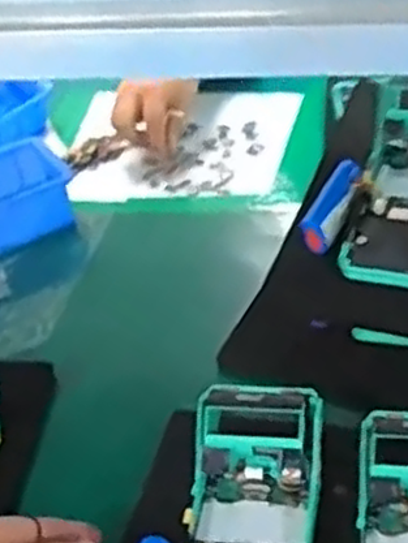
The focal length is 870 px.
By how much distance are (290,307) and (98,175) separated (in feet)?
1.142

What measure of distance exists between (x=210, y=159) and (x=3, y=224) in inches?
9.01

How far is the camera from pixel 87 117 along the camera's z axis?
105.0cm

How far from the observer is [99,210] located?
85.8 centimetres

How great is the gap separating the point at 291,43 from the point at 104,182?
0.655 meters

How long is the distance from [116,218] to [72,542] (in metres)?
0.418

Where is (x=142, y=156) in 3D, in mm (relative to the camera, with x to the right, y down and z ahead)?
(-64, -120, 945)

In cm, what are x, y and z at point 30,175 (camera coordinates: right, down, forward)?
(-16.9, -9.3, 88.1)

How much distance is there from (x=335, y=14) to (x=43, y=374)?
483 millimetres

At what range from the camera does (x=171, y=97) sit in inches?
35.22

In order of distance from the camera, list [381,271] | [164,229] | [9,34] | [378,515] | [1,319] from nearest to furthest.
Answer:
[9,34] → [378,515] → [381,271] → [1,319] → [164,229]

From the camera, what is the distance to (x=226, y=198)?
87.7 centimetres

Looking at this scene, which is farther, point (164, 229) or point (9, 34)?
point (164, 229)

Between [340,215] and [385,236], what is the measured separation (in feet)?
0.122

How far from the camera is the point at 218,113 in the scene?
39.37 inches

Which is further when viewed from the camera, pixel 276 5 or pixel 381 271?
pixel 381 271

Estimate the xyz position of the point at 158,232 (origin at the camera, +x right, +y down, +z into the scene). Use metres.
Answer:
(-0.042, -0.036, 0.822)

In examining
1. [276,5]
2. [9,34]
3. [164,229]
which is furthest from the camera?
[164,229]

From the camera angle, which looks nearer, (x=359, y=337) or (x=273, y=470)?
(x=273, y=470)

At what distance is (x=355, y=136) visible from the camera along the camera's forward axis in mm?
723

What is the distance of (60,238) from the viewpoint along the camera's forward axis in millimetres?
832

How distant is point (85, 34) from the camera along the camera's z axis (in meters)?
0.279

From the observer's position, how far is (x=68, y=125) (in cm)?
106.0
